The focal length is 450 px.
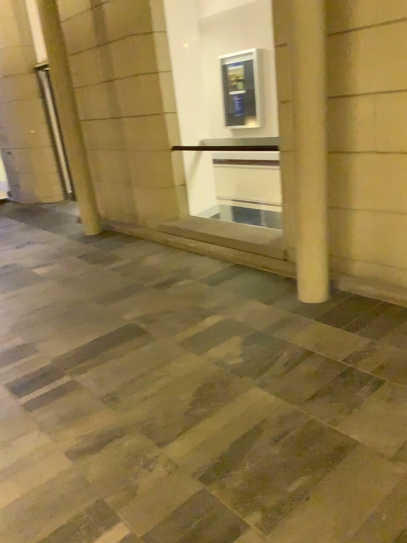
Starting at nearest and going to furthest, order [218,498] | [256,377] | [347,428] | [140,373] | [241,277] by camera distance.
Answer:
[218,498] → [347,428] → [256,377] → [140,373] → [241,277]

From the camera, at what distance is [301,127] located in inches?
108

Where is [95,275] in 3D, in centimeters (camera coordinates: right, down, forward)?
(-99, 9, 416)

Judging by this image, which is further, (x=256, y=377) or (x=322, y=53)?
(x=322, y=53)

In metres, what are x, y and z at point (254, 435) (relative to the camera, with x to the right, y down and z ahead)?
(0.23, 0.74, 1.98)

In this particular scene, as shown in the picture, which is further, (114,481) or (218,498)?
(114,481)

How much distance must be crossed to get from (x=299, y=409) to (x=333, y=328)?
81 centimetres

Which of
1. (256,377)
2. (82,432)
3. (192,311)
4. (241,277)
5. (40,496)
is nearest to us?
(40,496)

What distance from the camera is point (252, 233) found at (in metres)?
4.38

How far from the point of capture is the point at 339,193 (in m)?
3.36

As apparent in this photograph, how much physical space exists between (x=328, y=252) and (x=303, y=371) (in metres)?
1.36

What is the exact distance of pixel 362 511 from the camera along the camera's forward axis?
157 centimetres

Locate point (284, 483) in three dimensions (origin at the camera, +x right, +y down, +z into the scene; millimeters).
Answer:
(309, 826, 1709)

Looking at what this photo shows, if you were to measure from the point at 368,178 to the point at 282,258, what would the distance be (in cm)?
102

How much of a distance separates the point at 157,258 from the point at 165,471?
2.77 metres

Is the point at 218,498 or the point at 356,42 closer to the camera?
the point at 218,498

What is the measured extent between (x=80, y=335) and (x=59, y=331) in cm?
21

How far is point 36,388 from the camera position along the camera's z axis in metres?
2.53

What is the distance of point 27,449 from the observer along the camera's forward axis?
2064 millimetres

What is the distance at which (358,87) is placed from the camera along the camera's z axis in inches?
119

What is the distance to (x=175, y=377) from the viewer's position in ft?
8.10

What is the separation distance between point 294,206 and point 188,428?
5.62 feet

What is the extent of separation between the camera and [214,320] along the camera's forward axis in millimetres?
3066
